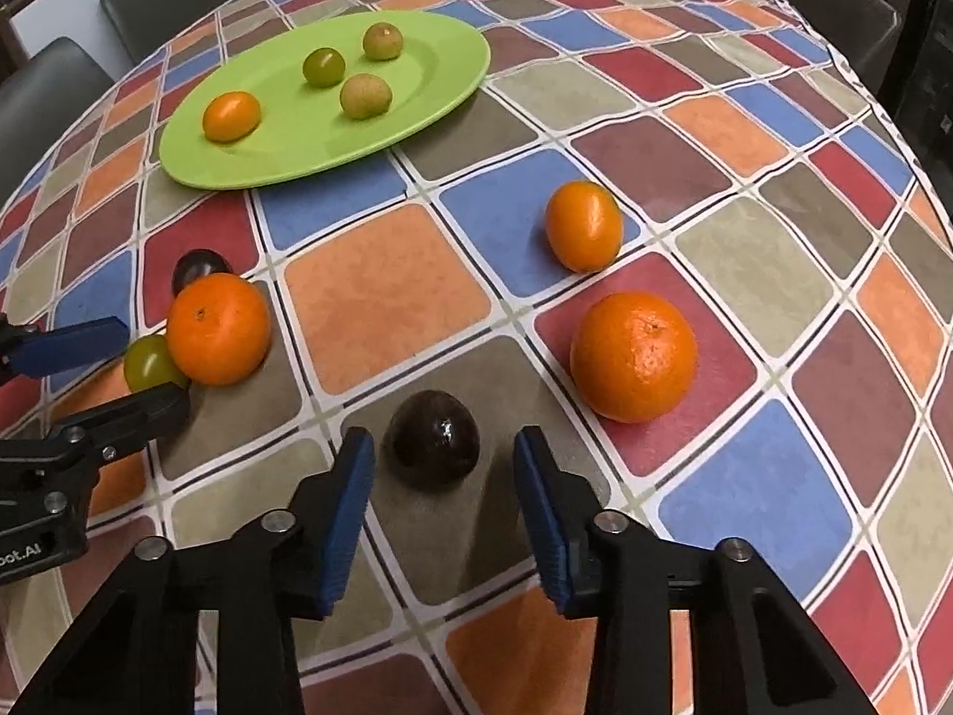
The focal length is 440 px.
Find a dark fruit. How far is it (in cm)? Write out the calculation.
Location: (435, 447)
Opposite edges: (392, 416), (473, 470)
Size in the image = √((473 − 392)² + (470 − 416)²) = 97 px
True size ≈ 2.8 cm
Distance = focal length × true size / size in the image = 440 × 2.8 / 97 = 12.7 cm
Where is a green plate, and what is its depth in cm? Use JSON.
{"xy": [437, 84], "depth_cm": 22.4}
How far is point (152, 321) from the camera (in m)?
0.18
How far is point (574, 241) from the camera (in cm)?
15.1
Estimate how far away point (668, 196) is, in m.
0.18
